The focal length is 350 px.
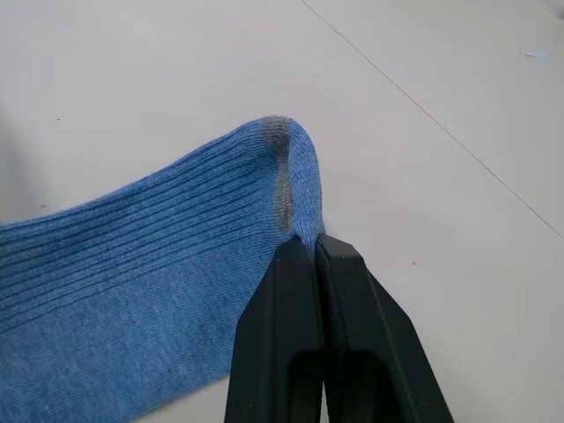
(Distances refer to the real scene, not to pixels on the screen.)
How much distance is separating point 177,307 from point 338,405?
0.061m

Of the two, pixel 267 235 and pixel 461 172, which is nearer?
pixel 267 235

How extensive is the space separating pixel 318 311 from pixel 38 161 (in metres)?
0.165

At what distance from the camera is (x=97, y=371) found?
9.7cm

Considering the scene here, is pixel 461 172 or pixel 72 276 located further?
pixel 461 172

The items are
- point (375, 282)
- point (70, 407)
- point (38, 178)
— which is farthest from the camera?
point (38, 178)

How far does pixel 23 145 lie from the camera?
16.9 centimetres

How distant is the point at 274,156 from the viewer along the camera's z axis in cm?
11.2

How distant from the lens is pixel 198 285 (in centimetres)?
10.9

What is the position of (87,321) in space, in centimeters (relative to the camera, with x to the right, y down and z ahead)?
(-5.8, 3.3, 10.3)

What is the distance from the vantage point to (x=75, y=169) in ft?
0.529

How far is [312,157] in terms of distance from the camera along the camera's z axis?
0.106m

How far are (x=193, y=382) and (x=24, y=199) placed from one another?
0.115 meters

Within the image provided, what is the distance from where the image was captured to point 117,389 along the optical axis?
95 millimetres

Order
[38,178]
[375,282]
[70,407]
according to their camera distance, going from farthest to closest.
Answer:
[38,178]
[70,407]
[375,282]

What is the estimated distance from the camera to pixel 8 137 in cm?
17.1

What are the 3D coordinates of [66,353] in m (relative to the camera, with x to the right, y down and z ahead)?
(-0.062, 0.042, 0.098)

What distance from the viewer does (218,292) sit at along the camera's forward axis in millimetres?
108

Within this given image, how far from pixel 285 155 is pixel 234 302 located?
4.9cm

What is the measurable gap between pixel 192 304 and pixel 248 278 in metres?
0.019

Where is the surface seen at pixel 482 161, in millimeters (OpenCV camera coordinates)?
(109, -26, 185)

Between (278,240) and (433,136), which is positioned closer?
(278,240)
